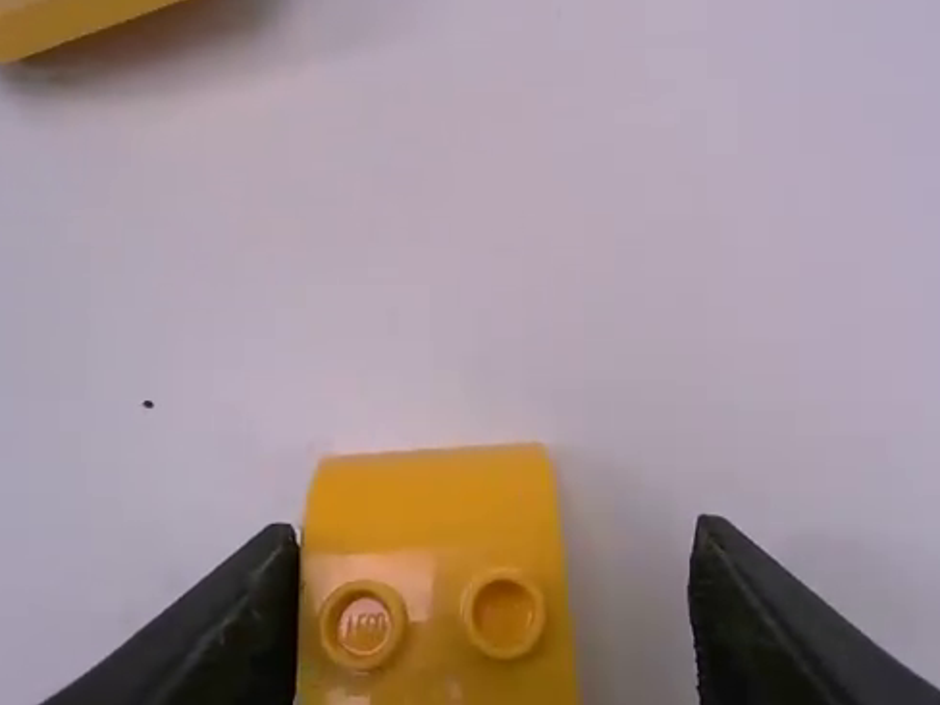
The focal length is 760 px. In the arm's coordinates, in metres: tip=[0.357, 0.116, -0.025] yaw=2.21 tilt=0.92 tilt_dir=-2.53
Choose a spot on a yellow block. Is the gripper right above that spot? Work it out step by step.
Yellow block: at (434, 519)
Spot straight below the gripper: (499, 563)
Gap right in the image ≈ -0.008 m
Gap up in the image ≈ 0.005 m
Image right, in the arm's axes = (cos(yaw), sin(yaw)) = (cos(2.21), sin(2.21)) = (-0.597, 0.803)
Image up, in the arm's axes = (-sin(yaw), cos(yaw)) = (-0.803, -0.597)
Move = gap right * image right + gap up * image up = -0.008 * (-0.597, 0.803) + 0.005 * (-0.803, -0.597) = (0.001, -0.009) m
Target = tip + move = (0.357, 0.116) + (0.001, -0.009) = (0.358, 0.107) m
Length of the move = sqrt(0.001^2 + (-0.009)^2) = 0.009 m
Lined up (within 0.02 m)? 0.009 < 0.02, so yes
